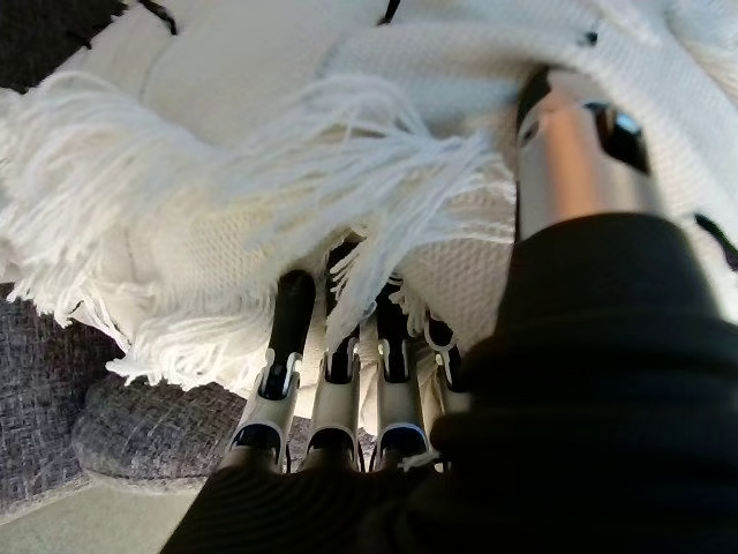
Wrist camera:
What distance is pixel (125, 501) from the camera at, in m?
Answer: Approximately 0.539 m.
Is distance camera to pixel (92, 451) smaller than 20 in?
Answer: Yes.
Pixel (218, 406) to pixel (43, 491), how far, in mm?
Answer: Best guess: 122 mm.
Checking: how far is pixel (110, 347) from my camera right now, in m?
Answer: Maybe 0.254 m.
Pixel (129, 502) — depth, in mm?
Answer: Roughly 543 mm from the viewpoint.
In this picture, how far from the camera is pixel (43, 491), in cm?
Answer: Roughly 21.1 cm from the viewpoint.
